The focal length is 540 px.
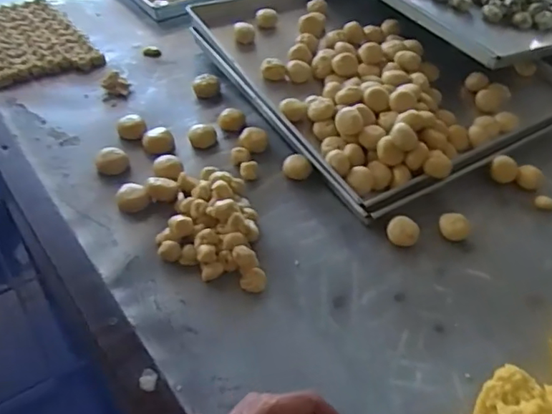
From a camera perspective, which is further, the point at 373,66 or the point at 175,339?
the point at 373,66

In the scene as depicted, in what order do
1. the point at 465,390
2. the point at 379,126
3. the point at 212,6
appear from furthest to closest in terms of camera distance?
the point at 212,6 → the point at 379,126 → the point at 465,390

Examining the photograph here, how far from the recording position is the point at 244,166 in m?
0.727

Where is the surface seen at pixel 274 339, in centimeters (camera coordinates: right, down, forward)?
(0.0, 13.9, 57.3)

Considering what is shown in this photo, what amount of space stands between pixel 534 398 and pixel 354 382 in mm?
171

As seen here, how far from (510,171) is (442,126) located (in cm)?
11.4

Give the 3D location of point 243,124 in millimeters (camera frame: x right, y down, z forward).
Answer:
(-47, -122, 796)

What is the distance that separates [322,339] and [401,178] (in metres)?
0.244

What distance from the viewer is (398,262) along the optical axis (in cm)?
63.9

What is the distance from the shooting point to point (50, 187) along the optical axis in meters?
0.715

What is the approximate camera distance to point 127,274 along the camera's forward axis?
624 millimetres

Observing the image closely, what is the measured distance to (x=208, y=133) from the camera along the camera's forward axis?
29.76 inches

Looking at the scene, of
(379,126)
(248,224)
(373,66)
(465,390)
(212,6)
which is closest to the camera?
(465,390)

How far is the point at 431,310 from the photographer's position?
0.594 metres

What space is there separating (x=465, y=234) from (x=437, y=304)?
10.8cm

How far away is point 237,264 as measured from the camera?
0.615 metres

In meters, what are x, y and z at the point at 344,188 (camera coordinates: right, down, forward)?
(0.087, -0.024, 0.679)

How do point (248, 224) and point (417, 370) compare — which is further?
point (248, 224)

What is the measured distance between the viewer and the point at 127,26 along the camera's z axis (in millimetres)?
1012

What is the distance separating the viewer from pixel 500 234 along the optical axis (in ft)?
2.205

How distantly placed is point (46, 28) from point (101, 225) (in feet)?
1.523

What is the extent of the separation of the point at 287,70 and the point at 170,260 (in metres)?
0.370

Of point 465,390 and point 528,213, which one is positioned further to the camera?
point 528,213
